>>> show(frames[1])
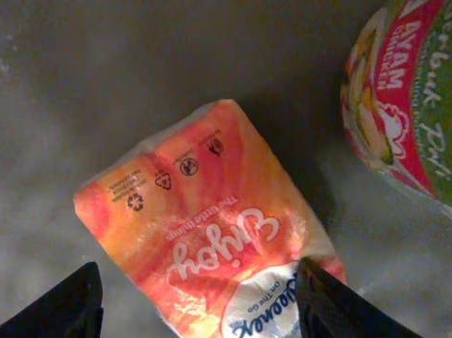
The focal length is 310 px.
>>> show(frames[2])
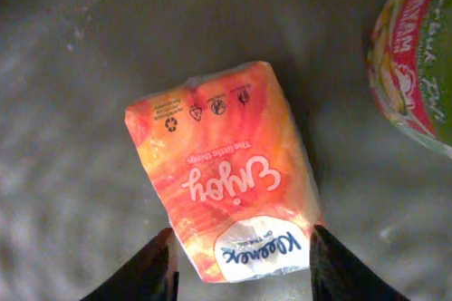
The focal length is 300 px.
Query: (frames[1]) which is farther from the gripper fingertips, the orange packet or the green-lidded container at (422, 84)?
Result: The green-lidded container.
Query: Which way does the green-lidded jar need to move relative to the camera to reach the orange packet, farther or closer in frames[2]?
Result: Farther.
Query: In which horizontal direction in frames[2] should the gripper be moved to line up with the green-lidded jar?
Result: Right.
